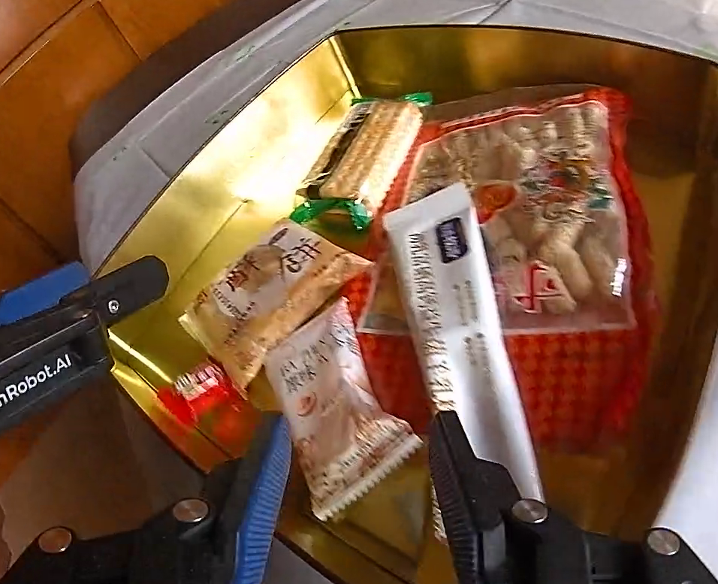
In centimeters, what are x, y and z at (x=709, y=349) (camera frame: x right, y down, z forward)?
(10.0, 1.6, 10.4)

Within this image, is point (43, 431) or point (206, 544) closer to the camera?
point (206, 544)

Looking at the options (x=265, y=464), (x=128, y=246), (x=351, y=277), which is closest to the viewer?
(x=265, y=464)

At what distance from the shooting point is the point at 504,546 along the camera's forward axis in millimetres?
69

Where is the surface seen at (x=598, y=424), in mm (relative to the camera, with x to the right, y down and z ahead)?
(77, 42, 130)

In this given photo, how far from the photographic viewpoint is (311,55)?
29.6cm

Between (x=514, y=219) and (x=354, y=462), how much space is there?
118 millimetres

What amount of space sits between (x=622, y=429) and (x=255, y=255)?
182mm

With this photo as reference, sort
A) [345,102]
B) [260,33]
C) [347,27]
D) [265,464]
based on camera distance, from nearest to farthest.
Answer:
1. [265,464]
2. [345,102]
3. [347,27]
4. [260,33]

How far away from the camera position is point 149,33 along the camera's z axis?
2.283 feet

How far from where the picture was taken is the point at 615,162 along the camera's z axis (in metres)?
0.174

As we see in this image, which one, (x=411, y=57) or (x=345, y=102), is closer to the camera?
(x=411, y=57)

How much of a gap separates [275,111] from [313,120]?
0.038m

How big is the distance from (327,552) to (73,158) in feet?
2.199

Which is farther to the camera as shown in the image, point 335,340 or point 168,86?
point 168,86

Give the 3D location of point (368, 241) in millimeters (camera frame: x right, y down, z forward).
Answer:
(5, -26, 236)

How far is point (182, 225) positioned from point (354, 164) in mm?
110

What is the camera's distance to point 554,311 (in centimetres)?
16.0

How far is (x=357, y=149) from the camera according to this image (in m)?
0.259

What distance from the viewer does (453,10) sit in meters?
0.368

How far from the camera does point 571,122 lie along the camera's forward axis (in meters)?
0.202

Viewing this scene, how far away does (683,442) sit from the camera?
9.1 centimetres

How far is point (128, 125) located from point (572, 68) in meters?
0.496
